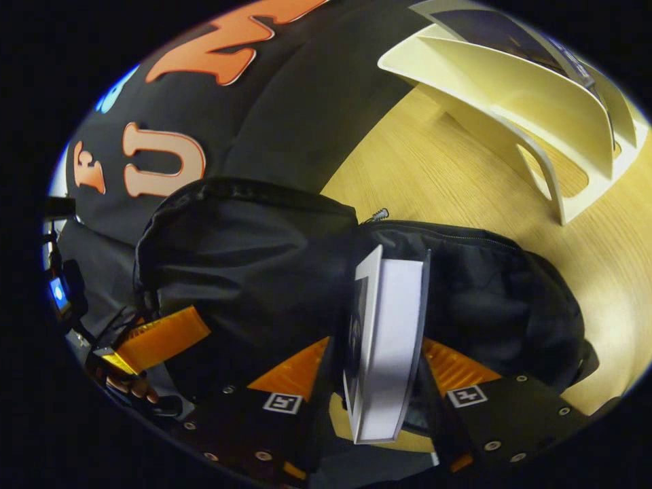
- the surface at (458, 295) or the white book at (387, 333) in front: white book at (387, 333)
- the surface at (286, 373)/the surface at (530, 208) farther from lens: surface at (530, 208)
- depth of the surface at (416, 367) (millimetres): 85
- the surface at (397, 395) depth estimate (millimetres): 83
